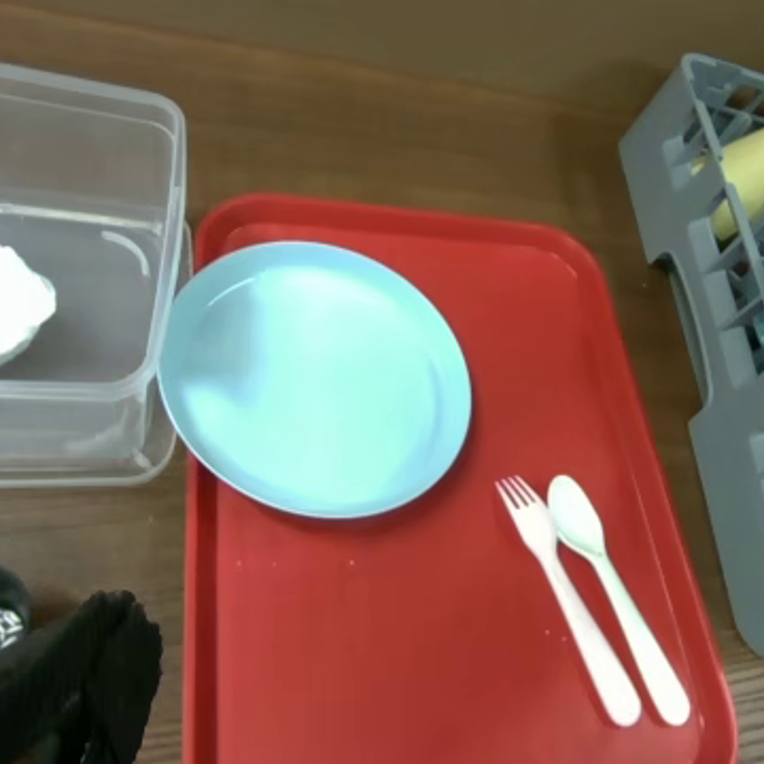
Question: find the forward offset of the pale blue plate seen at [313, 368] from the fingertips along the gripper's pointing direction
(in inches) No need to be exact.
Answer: 13 inches

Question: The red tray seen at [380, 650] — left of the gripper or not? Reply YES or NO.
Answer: YES

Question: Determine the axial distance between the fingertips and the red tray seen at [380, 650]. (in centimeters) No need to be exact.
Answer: 19 centimeters

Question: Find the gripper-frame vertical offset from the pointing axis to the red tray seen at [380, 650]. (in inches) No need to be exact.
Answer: 8 inches down

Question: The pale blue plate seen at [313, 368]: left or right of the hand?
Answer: left

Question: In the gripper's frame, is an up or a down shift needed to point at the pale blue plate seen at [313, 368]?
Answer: down

